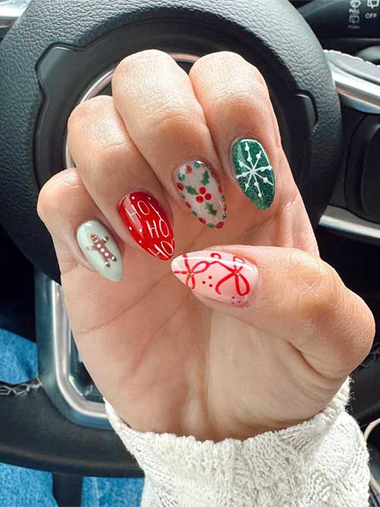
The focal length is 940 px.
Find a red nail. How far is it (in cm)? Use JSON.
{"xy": [147, 224], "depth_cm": 22.9}
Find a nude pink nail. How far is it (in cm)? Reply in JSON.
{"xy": [218, 276], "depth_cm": 21.9}
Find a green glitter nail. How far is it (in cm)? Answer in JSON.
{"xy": [254, 172], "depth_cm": 22.6}
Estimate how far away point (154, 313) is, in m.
0.271
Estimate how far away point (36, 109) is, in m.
0.297
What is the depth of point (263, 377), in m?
0.261
